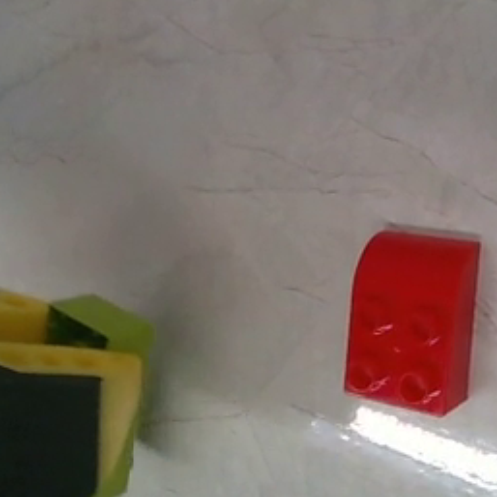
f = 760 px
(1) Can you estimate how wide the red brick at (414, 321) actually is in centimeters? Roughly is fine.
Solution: 4 cm
